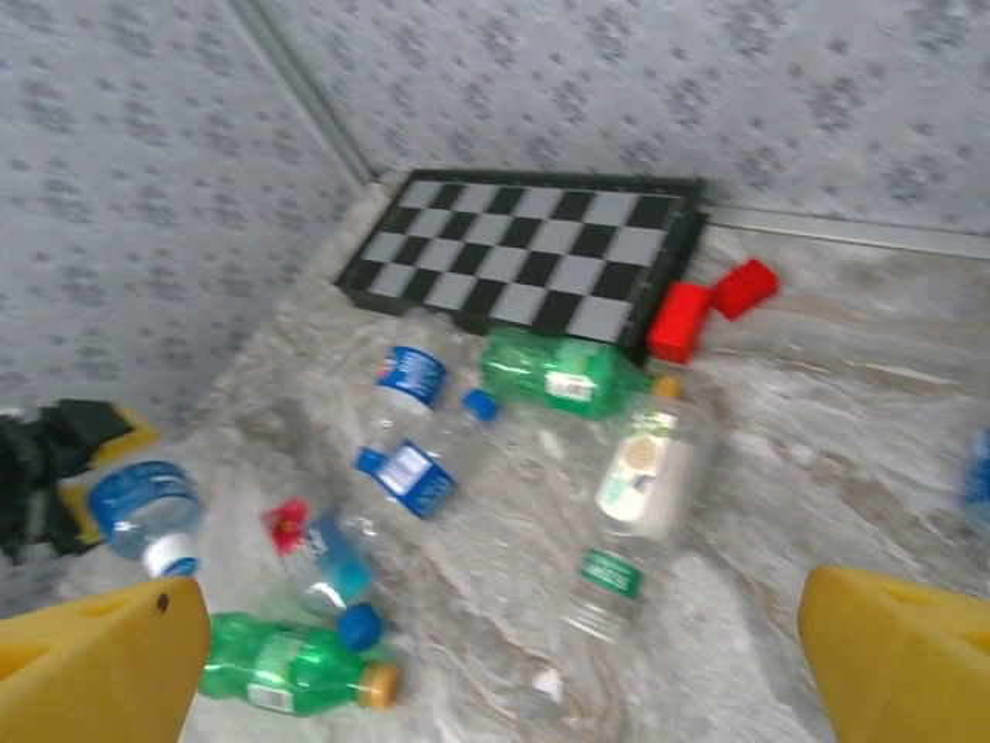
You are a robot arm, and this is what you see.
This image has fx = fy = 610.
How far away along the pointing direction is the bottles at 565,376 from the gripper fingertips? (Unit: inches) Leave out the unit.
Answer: 13.7
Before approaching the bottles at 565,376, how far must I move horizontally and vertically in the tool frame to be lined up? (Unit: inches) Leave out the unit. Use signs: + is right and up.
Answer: 2.1, -5.1
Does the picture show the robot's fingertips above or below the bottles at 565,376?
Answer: below
